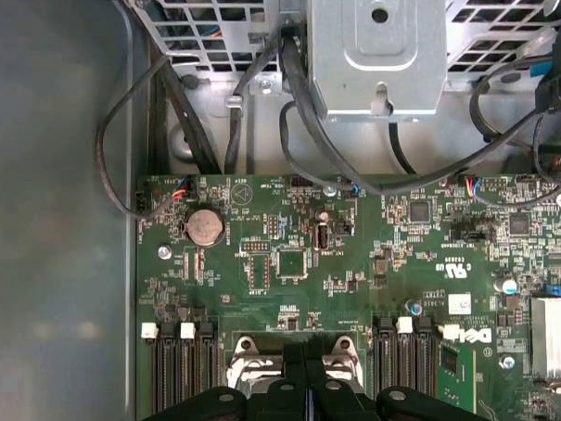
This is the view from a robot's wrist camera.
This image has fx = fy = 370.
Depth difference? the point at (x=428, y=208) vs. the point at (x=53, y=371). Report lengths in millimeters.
74 mm
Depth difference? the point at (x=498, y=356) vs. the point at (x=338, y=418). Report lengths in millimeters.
115 mm
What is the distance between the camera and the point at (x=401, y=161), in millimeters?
216 mm
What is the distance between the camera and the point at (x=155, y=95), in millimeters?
227 mm
